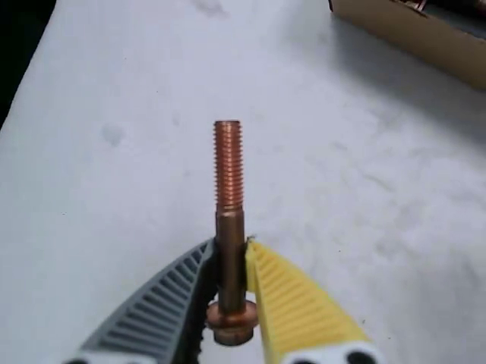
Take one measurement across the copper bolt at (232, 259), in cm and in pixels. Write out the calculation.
Actual span ≈ 7.5 cm
Edge pixels: (232, 120), (232, 345)
Span in pixels = 345 − 120 = 225 px
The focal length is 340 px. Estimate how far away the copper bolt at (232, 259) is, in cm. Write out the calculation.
Depth = focal length × actual span / span in pixels = 340 × 7.5 / 225 = 11.3 cm
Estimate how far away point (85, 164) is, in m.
0.26
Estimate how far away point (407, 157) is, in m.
0.19
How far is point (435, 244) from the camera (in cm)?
18.9
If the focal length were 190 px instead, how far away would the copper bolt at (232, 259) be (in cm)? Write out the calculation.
Depth = focal length × actual span / span in pixels = 190 × 7.5 / 225 = 6.3 cm
